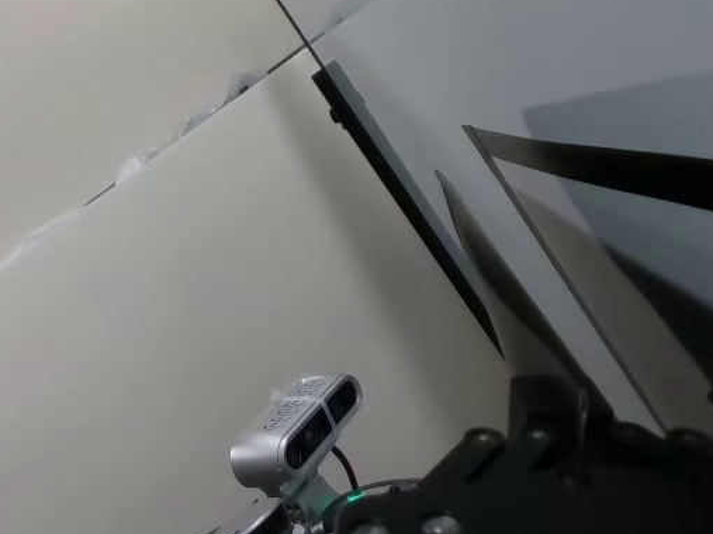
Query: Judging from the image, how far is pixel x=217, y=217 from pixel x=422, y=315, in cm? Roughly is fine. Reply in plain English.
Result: Between pixel x=217, y=217 and pixel x=422, y=315, the distance is 28 centimetres.
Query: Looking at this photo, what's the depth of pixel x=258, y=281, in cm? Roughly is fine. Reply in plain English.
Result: Pixel x=258, y=281 is at a depth of 104 centimetres.
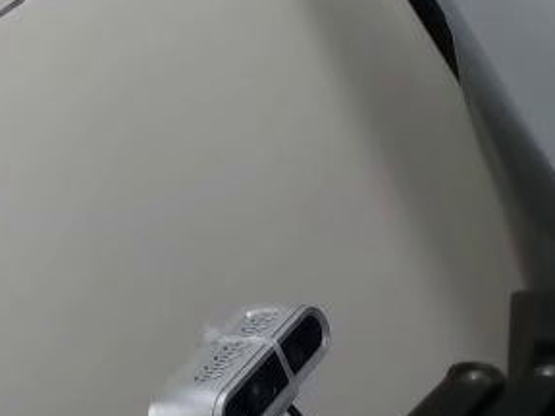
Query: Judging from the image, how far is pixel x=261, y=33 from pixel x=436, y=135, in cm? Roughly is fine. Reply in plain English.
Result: Between pixel x=261, y=33 and pixel x=436, y=135, the distance is 18 centimetres.
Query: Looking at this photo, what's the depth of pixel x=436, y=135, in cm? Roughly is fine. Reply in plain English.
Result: Pixel x=436, y=135 is at a depth of 104 centimetres.
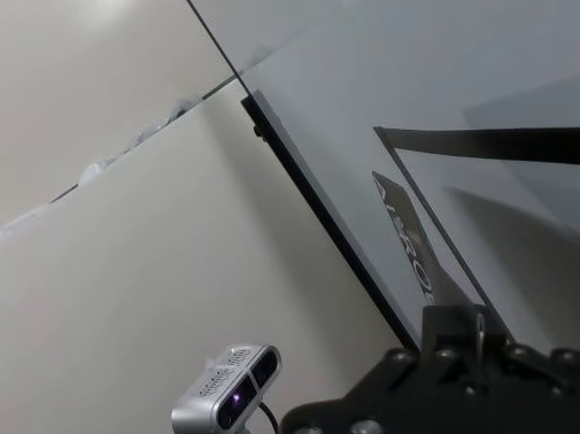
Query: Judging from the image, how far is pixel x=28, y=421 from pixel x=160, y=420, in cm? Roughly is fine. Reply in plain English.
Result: Between pixel x=28, y=421 and pixel x=160, y=420, the distance is 20 centimetres.
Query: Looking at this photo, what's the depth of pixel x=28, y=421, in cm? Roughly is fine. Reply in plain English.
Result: Pixel x=28, y=421 is at a depth of 108 centimetres.
